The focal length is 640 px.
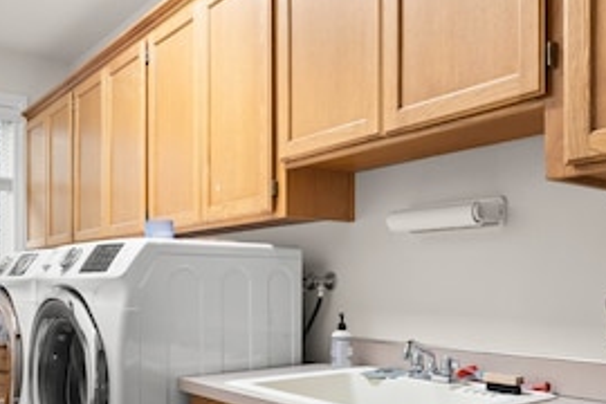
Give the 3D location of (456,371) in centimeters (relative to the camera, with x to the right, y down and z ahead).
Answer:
(44, 50, 184)

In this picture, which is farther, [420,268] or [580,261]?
[420,268]

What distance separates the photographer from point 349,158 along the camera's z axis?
1.96 metres

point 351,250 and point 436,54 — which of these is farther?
point 351,250

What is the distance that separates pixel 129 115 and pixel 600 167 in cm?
208

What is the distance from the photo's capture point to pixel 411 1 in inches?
68.2

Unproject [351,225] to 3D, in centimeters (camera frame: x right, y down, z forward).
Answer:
(16, 10, 230)

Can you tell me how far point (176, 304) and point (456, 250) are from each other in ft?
2.77

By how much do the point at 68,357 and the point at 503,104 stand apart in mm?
1537

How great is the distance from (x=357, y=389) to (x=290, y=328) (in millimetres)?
362

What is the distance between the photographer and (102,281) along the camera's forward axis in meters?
1.77

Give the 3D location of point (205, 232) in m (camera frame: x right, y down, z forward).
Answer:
(-0.40, 0.13, 2.59)

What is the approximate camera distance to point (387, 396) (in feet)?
6.12

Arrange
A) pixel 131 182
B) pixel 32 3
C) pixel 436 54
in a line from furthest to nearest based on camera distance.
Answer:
pixel 32 3 > pixel 131 182 > pixel 436 54

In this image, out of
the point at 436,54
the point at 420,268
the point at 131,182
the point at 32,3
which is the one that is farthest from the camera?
the point at 32,3

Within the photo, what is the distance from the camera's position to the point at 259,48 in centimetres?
218

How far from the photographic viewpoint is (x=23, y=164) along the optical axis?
4116mm

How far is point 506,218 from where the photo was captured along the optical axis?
72.3 inches

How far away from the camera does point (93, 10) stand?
3.65 metres

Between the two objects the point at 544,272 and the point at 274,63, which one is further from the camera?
the point at 274,63

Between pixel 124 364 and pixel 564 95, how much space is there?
123cm

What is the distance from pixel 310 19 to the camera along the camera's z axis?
6.59 feet

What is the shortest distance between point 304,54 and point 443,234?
68 centimetres
